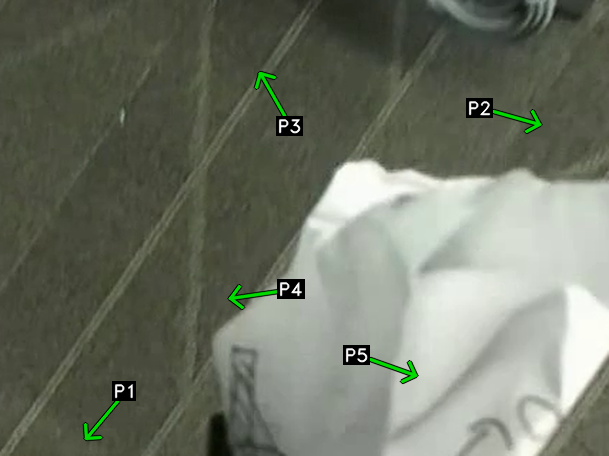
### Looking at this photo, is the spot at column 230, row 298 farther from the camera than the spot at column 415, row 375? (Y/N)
Y

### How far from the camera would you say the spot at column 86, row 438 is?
Roughly 913 mm from the viewpoint.

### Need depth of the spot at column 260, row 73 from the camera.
954 mm from the camera.

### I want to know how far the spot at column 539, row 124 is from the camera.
Looks like 1017 mm.

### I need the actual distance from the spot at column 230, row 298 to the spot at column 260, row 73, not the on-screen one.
Looks like 200 mm.

